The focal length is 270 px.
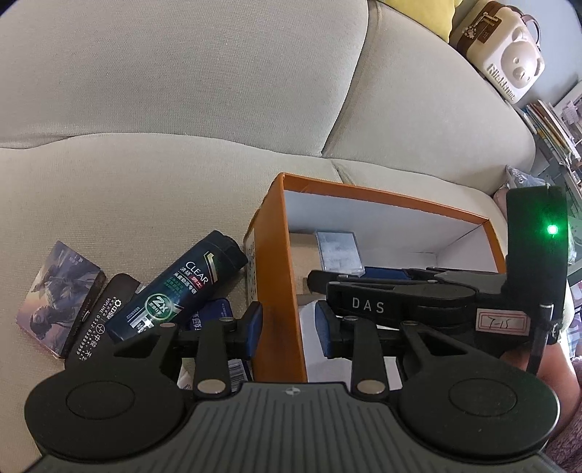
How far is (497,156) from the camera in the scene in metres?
0.475

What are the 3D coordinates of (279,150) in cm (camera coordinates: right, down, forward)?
(-1.9, -13.5, 37.8)

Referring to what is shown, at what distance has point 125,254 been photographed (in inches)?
8.32

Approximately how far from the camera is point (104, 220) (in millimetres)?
215

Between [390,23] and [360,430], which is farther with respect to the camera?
[390,23]

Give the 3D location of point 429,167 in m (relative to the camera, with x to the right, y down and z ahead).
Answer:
(0.264, -0.148, 0.465)

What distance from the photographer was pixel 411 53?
0.978 ft

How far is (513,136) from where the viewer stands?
1.426 feet

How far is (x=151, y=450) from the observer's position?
37 millimetres

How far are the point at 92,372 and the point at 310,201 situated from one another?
0.177 metres

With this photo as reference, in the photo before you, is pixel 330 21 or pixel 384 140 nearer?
pixel 330 21

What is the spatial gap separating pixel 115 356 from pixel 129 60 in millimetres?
325

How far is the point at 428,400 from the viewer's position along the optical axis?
5.1 cm

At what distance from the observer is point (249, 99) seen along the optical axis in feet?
1.021

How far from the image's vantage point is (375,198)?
0.219 meters

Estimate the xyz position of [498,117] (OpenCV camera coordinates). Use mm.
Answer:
(427, -264, 396)

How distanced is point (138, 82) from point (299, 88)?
0.678 ft

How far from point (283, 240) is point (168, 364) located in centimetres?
9.7

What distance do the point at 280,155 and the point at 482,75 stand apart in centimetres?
46.1

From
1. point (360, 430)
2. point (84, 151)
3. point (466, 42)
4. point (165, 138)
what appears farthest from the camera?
point (466, 42)

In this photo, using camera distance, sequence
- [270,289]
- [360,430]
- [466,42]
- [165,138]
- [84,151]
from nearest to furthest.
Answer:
1. [360,430]
2. [270,289]
3. [84,151]
4. [165,138]
5. [466,42]

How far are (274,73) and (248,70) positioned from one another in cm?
3.3

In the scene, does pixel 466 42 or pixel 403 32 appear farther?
pixel 466 42
